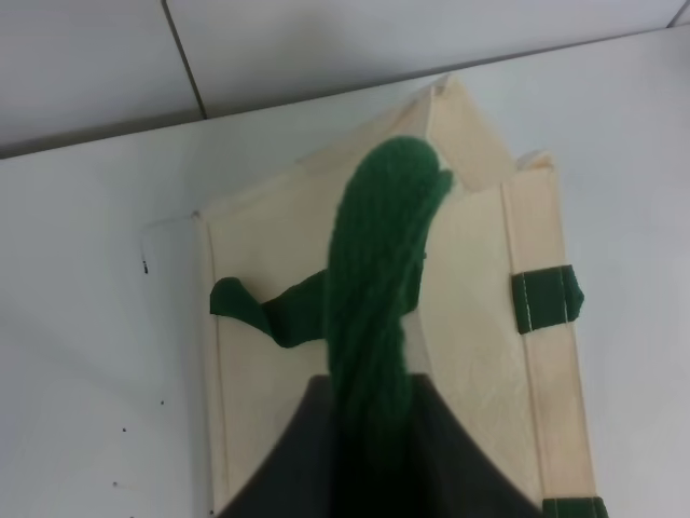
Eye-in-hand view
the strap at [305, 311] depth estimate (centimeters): 46
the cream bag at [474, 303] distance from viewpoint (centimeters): 46
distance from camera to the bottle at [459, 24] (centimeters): not found
